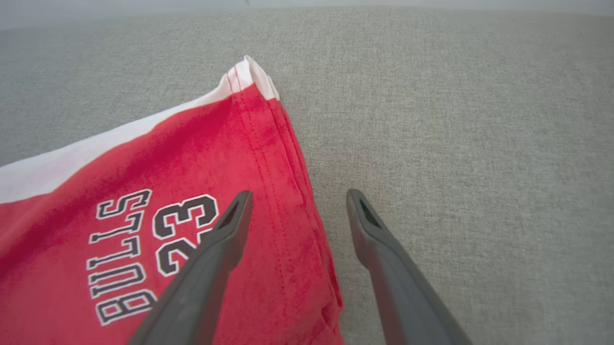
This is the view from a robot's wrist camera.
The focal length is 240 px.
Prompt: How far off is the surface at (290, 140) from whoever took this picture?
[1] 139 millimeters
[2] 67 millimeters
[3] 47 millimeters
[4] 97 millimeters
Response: 1

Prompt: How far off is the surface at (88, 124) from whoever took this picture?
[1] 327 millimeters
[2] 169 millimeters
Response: 2

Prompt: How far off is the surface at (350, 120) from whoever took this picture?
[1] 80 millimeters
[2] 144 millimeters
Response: 2

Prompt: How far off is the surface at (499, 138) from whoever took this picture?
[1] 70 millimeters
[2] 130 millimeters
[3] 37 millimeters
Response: 2

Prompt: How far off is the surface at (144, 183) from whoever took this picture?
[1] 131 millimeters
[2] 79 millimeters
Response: 1

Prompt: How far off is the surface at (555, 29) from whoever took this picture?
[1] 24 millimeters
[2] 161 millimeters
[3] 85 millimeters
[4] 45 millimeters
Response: 2

